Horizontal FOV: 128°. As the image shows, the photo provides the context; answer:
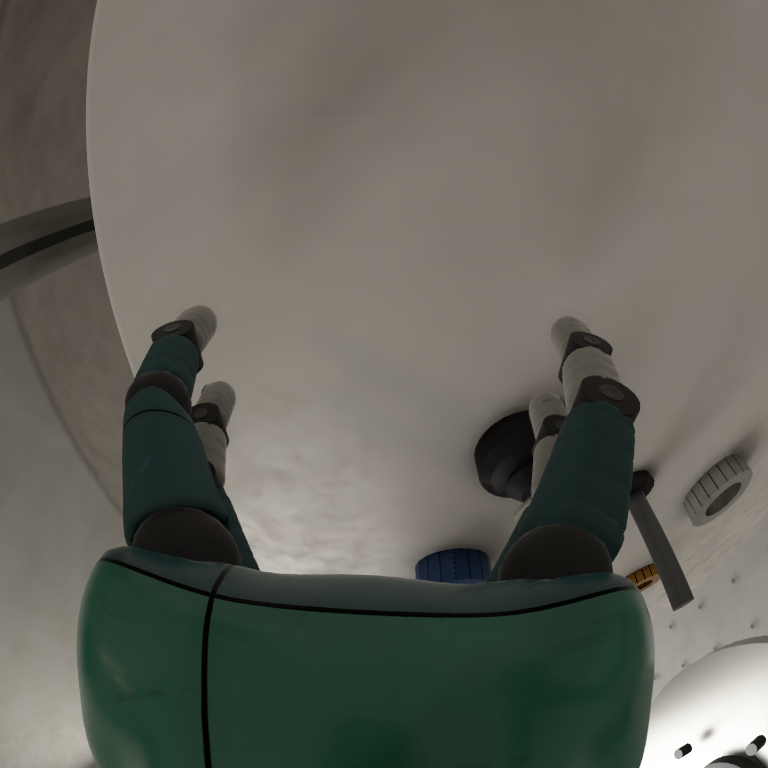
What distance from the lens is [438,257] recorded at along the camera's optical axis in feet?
0.526

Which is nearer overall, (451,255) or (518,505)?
(451,255)

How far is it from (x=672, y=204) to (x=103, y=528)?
104.68 inches

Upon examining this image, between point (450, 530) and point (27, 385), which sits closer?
point (450, 530)

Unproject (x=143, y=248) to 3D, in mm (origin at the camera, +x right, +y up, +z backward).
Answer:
(-139, 78, -154)

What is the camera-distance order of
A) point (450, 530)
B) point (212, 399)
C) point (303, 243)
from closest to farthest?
point (212, 399)
point (303, 243)
point (450, 530)

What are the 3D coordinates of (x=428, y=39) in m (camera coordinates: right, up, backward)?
(0.020, 0.156, -0.099)

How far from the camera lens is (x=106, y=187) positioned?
131 millimetres

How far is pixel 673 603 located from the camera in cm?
15.9

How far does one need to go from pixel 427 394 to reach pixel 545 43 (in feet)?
0.687

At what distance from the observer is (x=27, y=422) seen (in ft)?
3.459

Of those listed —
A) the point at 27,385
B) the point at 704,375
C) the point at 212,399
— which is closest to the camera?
the point at 212,399

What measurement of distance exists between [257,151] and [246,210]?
0.101 ft

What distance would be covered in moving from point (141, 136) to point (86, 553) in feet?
7.878

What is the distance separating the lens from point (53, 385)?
118.8 centimetres

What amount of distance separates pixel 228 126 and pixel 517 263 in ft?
0.529

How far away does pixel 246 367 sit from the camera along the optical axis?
7.79 inches

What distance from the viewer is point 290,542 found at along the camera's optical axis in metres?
0.309

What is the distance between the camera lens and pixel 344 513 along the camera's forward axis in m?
0.276

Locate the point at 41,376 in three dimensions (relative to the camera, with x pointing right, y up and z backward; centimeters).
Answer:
(-178.6, 3.9, -115.8)

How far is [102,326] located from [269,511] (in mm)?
1288

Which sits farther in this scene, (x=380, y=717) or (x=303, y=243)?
(x=303, y=243)

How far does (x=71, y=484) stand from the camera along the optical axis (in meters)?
1.345
